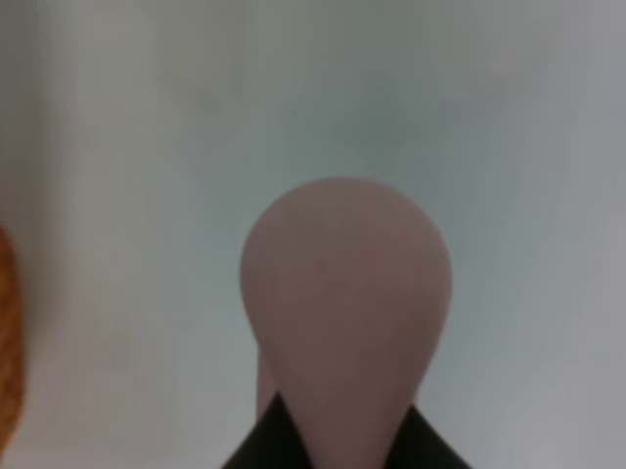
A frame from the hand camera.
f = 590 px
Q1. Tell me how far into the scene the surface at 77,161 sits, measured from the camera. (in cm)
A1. Approx. 30.3 centimeters.

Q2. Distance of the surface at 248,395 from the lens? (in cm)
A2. Approx. 31.6 centimeters.

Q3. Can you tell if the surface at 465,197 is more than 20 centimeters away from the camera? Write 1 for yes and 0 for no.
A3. 1

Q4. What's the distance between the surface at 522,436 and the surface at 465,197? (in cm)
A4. Approx. 12.8 centimeters.

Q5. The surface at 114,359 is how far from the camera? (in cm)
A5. Approx. 31.5 centimeters.

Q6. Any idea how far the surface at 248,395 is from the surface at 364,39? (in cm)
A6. Approx. 19.2 centimeters.

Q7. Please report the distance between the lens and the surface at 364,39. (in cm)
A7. Approx. 29.5 centimeters.

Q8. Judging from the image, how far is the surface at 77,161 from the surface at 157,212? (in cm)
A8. Approx. 4.7 centimeters.

